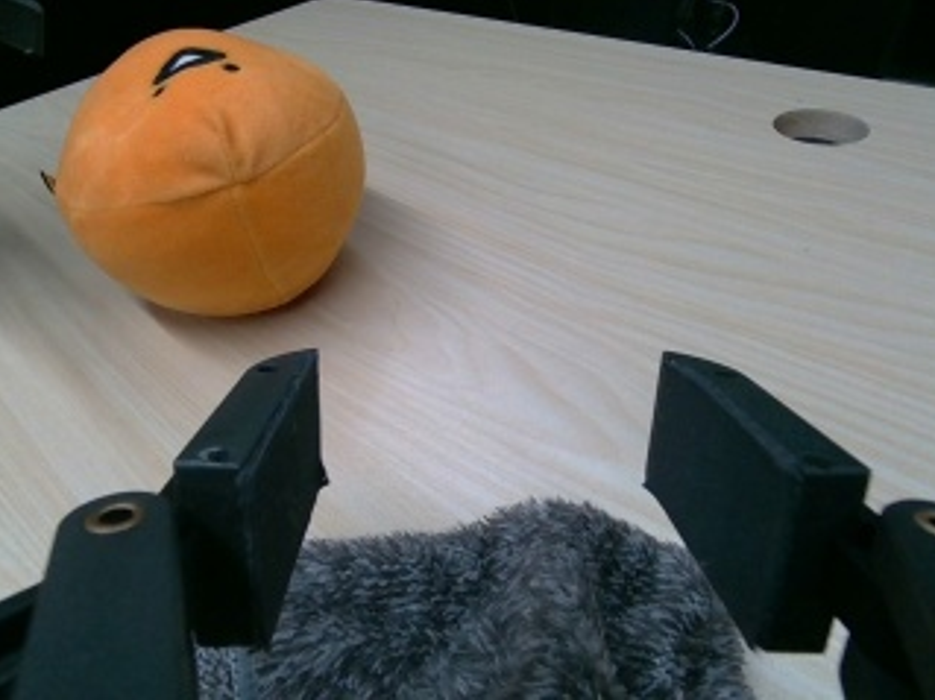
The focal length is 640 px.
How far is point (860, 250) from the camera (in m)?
0.28
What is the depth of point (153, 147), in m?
0.22
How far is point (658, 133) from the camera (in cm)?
38.1
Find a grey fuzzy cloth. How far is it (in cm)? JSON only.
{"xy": [540, 604], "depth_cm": 13.1}
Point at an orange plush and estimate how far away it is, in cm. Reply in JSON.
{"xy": [212, 177], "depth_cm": 22.1}
